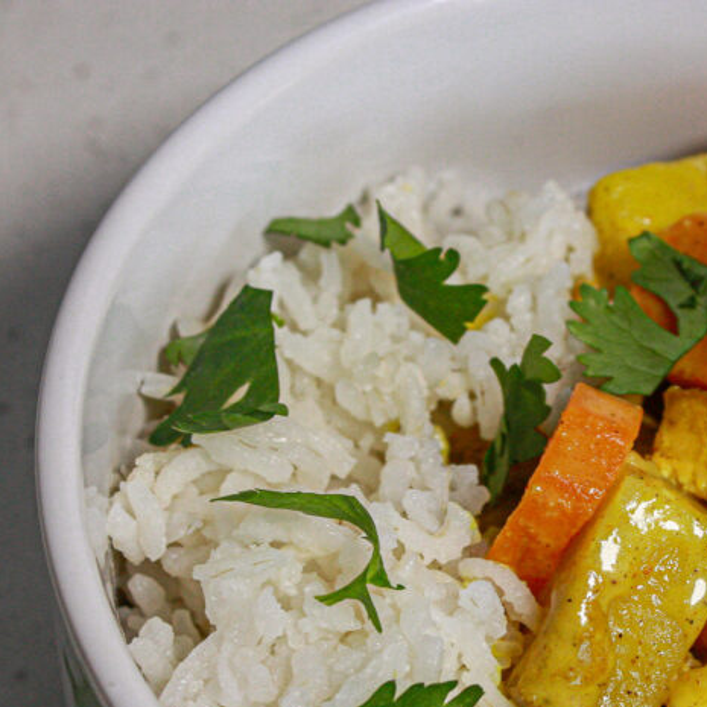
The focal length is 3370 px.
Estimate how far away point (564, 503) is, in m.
0.386
